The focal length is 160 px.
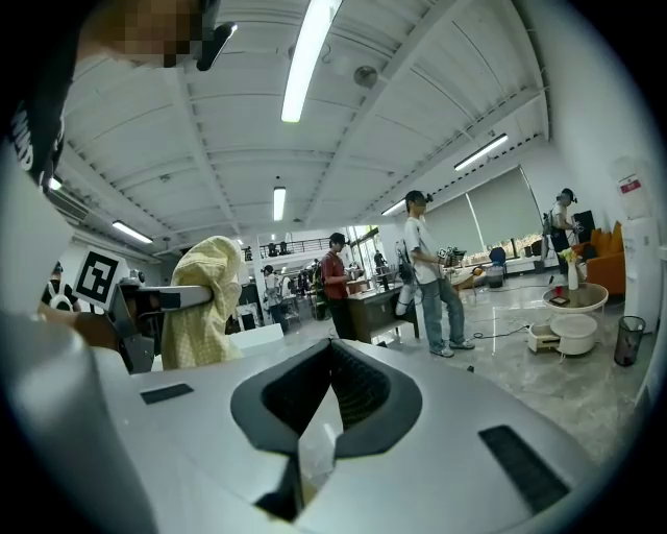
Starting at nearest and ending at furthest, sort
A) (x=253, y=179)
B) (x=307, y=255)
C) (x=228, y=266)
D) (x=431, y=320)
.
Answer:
(x=228, y=266), (x=431, y=320), (x=253, y=179), (x=307, y=255)

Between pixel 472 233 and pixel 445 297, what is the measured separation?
11.869 ft

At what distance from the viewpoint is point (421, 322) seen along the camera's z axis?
219.0 centimetres

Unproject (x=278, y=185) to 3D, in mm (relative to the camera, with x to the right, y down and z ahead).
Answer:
(-1010, -1442, 2598)

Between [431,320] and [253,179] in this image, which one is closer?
[431,320]

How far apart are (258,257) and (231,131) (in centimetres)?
299.3

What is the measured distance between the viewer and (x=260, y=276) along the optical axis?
3824 mm

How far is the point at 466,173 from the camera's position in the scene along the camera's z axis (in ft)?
9.82

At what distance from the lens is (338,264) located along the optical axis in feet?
6.12

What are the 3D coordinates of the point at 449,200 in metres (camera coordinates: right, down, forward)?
(3.356, -1.859, 3.813)

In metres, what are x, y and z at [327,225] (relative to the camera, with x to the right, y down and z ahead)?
(-0.195, -1.127, 4.499)

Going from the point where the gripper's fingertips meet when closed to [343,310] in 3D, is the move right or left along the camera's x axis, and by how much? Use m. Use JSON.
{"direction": "right", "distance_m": 0.115}

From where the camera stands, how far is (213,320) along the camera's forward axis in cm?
18.3

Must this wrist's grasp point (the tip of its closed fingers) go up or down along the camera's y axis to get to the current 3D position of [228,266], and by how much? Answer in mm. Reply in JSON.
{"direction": "up", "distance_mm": 50}

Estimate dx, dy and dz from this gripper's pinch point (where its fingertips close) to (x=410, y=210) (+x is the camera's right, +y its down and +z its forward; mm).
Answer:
(776, -607, 1362)

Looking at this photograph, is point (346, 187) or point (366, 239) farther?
point (366, 239)

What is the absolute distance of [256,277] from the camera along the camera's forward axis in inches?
149.36

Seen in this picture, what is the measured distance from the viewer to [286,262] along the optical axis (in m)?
4.42

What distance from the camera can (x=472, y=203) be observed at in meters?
3.27

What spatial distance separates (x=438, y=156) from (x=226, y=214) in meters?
4.26

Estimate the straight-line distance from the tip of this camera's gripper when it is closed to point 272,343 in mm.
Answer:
1475

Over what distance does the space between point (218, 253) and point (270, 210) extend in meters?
3.66

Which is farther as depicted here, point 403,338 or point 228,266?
point 403,338

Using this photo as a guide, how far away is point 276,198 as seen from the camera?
2468 mm

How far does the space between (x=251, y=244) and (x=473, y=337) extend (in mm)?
4685

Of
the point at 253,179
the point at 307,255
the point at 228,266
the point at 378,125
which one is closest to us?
the point at 228,266

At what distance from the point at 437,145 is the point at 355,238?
3.35m
